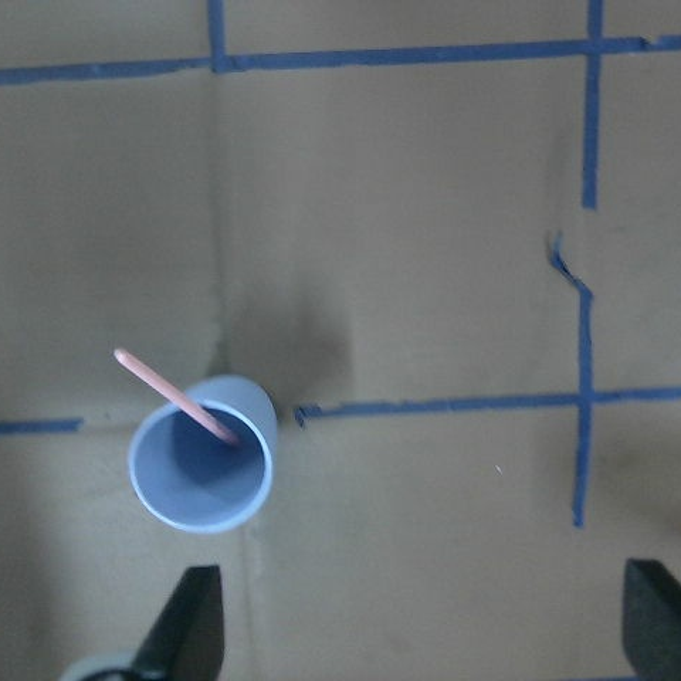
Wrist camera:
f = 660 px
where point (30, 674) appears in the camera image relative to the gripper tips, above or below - below
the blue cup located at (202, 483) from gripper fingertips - 11.4 inches
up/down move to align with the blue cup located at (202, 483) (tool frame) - down: 2.2 inches
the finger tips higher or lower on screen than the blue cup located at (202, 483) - lower
